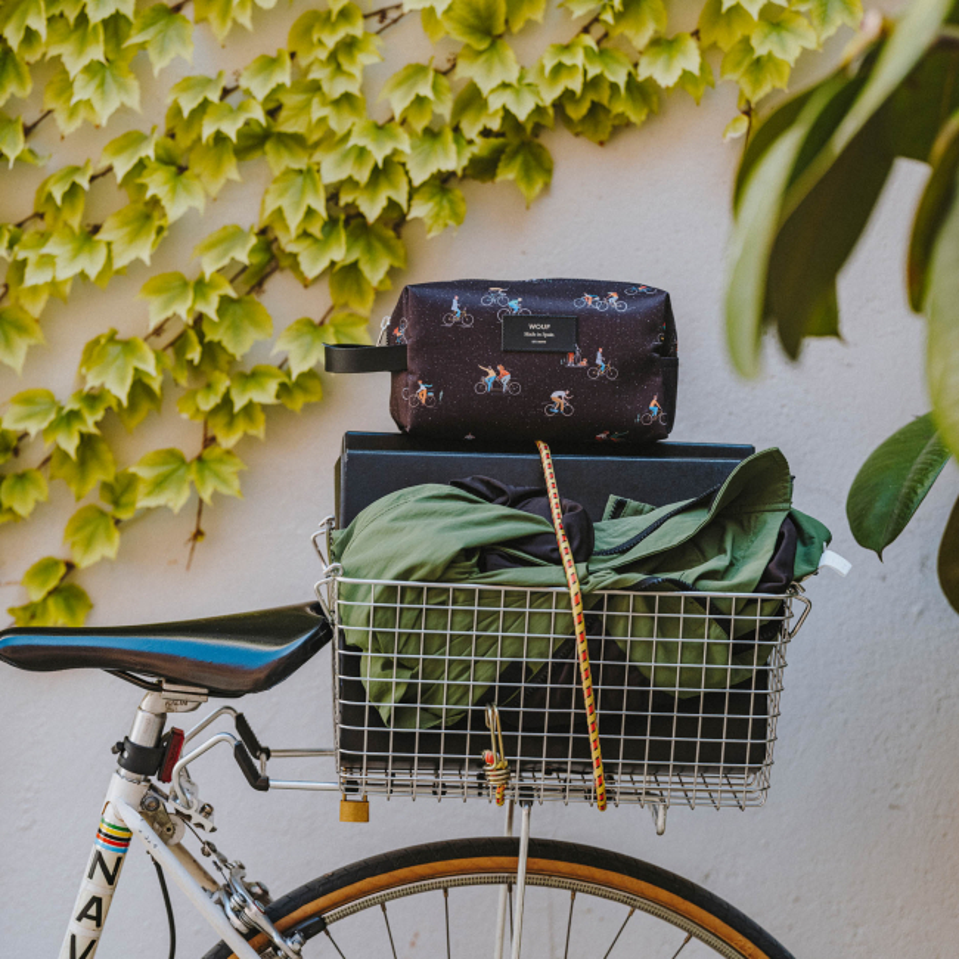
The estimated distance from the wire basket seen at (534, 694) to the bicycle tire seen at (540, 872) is 222 mm.
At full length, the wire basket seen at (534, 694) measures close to 308 mm.
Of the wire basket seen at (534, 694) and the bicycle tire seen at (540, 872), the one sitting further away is the bicycle tire.
